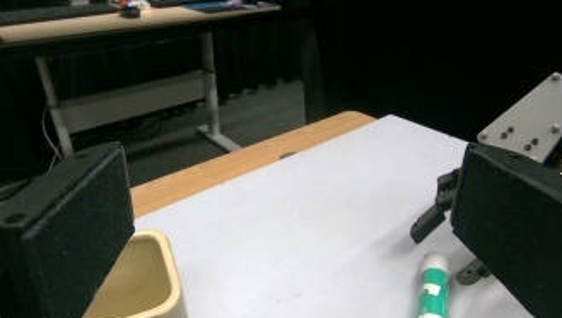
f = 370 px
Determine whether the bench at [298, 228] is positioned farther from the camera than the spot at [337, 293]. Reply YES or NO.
YES

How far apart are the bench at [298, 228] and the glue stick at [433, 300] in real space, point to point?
Approx. 0.166 m

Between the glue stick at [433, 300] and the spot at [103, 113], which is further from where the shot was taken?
The spot at [103, 113]

